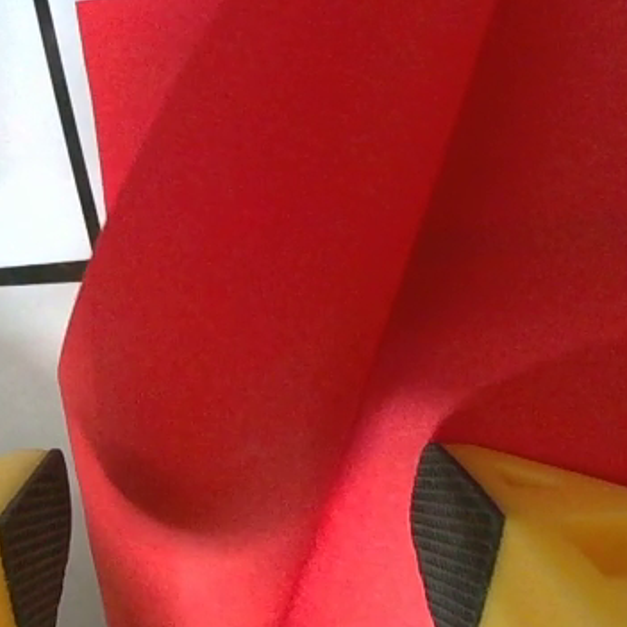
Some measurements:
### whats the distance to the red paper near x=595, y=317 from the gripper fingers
48 mm

